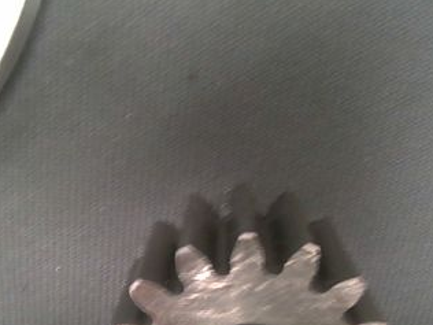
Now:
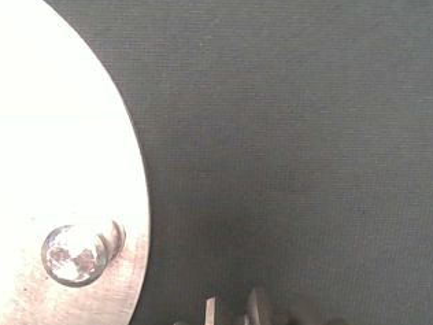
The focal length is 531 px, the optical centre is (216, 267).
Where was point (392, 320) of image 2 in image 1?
out of view
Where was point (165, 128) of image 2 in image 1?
out of view
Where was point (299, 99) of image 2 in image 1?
out of view
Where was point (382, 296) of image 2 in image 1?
out of view
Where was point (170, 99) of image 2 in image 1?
out of view
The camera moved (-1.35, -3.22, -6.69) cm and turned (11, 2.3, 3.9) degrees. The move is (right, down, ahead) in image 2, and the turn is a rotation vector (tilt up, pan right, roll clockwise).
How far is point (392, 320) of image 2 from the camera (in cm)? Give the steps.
In image 1: out of view, so can't triangulate
Depth by eye ≈ 16.0 cm
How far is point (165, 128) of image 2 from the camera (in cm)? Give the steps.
In image 1: out of view, so can't triangulate
Depth by eye ≈ 14.2 cm
